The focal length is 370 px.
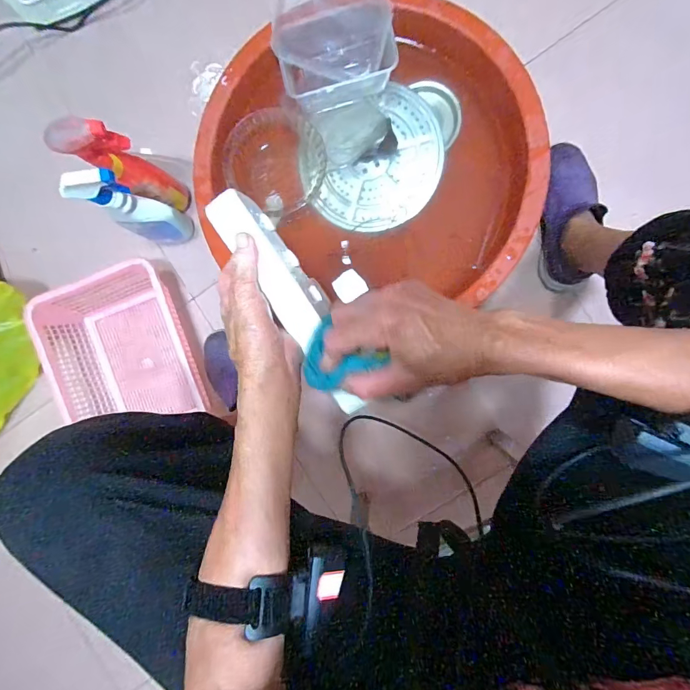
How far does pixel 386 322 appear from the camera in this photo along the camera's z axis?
0.257 meters

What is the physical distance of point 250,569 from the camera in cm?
25.8

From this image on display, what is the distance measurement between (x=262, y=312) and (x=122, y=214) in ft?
1.450

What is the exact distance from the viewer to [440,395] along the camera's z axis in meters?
0.694

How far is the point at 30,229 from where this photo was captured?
0.870 m

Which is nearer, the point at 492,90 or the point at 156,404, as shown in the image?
the point at 492,90

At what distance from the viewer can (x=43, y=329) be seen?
2.230ft

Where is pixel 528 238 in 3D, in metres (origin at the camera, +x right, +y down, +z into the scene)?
(0.268, -0.156, 0.546)

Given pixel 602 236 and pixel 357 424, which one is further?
pixel 357 424

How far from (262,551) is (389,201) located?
1.898 feet

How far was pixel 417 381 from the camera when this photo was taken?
0.277 metres

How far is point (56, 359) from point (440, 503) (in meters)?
0.752

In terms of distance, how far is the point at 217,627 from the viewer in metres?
0.245

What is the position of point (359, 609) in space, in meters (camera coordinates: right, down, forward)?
(0.013, 0.238, 0.336)

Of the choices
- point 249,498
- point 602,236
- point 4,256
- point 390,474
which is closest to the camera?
point 249,498

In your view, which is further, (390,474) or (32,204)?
(32,204)

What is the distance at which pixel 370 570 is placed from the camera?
0.355 meters

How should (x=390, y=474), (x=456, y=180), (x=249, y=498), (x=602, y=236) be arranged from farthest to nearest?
(x=390, y=474) > (x=456, y=180) > (x=602, y=236) > (x=249, y=498)

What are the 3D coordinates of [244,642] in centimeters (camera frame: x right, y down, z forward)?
(-6.5, 19.3, 24.2)

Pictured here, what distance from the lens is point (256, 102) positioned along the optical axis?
59.5cm

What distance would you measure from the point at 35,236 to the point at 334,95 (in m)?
0.774

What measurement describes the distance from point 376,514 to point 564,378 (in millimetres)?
537

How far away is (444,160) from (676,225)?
382 millimetres
